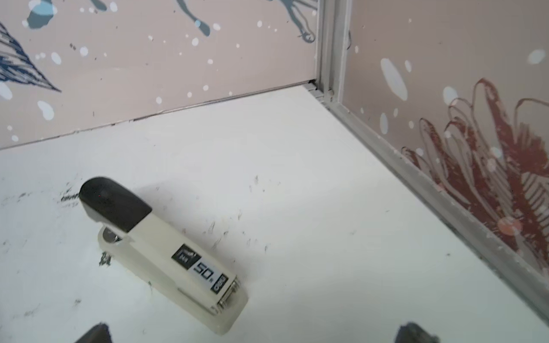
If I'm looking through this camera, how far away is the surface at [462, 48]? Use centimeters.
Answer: 29.1 cm
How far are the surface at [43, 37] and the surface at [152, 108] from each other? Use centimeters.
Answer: 16.3 cm
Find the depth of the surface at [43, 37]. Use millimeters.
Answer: 373 mm
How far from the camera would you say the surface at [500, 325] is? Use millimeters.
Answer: 198 mm
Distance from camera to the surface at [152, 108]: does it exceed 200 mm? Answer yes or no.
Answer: yes
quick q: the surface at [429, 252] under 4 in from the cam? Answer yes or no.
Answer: no
